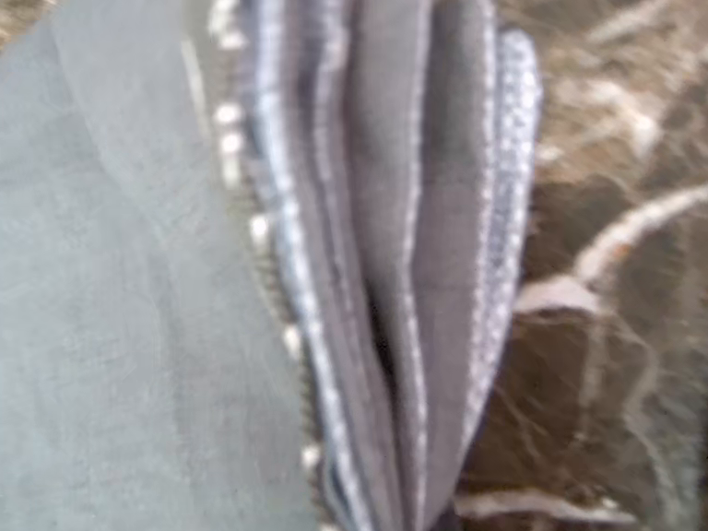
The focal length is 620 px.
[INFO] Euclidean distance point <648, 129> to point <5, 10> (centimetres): 20
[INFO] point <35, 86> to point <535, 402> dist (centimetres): 16
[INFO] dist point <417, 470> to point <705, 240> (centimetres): 9
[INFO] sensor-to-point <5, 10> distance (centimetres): 20
